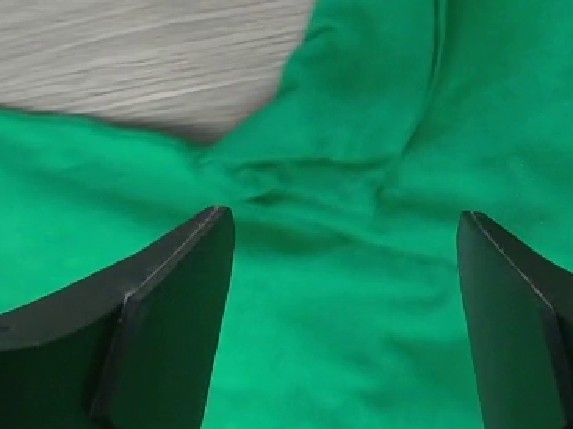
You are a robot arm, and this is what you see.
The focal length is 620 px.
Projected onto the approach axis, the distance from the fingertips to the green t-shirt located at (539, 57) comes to 0.059 m.
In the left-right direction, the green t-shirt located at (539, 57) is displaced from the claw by 0.059 m to the right.
